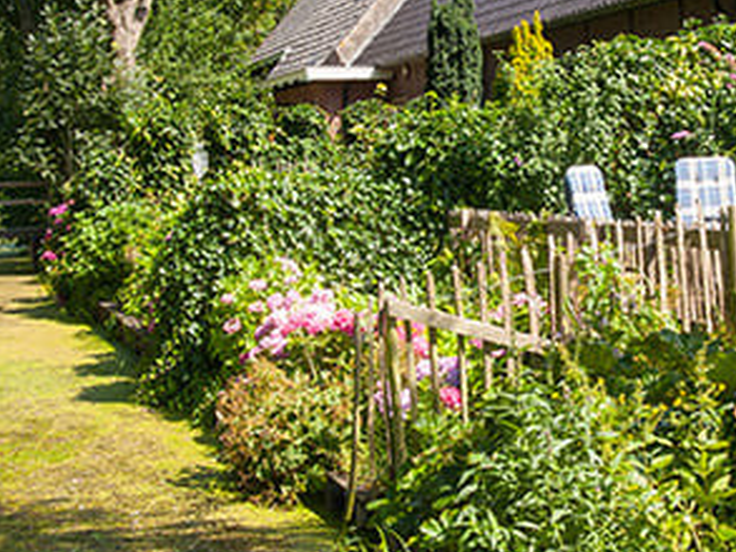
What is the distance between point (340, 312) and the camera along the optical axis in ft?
24.5

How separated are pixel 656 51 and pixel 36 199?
463 inches

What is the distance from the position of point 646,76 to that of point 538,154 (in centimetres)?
284

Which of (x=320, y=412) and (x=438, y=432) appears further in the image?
(x=320, y=412)

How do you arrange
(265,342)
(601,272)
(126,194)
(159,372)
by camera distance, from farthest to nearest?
(126,194), (159,372), (265,342), (601,272)

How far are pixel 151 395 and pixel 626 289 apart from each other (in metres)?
4.31

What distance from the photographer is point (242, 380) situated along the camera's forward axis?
7.35 meters

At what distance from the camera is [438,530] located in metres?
3.83

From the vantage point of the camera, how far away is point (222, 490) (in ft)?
21.8

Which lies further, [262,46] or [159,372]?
[262,46]

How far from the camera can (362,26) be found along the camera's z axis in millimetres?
26769

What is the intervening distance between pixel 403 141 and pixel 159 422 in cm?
303

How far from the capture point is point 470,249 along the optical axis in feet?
28.2

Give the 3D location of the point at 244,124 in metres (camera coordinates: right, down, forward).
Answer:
(-1.09, -1.39, 11.61)

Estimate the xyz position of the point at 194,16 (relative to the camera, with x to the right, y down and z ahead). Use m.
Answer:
(-3.89, -6.00, 29.40)

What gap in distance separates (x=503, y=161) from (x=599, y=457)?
696 centimetres

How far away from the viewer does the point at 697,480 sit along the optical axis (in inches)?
144

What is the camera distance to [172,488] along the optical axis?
679 centimetres

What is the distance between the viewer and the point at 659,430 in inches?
158

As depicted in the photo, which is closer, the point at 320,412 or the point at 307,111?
the point at 320,412

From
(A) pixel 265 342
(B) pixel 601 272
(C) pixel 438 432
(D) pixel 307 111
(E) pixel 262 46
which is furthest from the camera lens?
(E) pixel 262 46

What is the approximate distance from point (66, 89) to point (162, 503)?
45.8 feet

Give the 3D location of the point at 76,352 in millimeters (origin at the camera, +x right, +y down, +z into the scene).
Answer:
(-2613, 695, 11997)
